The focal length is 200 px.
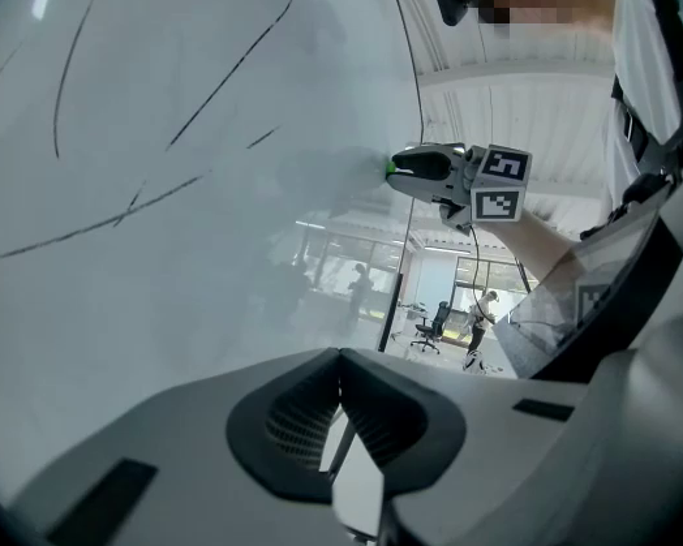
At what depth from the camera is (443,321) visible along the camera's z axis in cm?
447.3

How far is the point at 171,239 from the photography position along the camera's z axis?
2.58 inches

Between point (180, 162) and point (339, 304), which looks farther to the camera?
point (339, 304)

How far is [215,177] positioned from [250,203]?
0.081ft

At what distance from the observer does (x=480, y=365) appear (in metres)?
2.994

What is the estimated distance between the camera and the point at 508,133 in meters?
1.429

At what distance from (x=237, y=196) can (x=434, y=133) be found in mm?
2660

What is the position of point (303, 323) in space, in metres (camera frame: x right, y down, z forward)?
(-0.035, 0.047, 0.177)

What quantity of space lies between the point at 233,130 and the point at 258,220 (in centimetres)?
5.0

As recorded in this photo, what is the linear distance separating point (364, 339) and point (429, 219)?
4697 mm

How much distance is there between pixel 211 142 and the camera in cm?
6.7

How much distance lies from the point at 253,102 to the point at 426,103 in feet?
7.698

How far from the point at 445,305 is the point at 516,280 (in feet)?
7.969

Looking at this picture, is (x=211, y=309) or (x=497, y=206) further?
(x=497, y=206)

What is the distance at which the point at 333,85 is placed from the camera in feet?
0.410

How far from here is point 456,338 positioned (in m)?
4.741

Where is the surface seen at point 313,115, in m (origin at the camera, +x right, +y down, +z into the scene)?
(-0.021, -0.117, 0.118)

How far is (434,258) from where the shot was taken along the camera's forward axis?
5.615 meters

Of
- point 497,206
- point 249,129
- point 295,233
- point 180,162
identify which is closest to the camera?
point 180,162

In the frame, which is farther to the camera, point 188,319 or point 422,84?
point 422,84

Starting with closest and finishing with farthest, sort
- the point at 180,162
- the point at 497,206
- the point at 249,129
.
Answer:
the point at 180,162 < the point at 249,129 < the point at 497,206

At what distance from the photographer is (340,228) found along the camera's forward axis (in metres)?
0.199

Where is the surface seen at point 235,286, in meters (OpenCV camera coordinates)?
(-0.059, 0.008, 0.102)
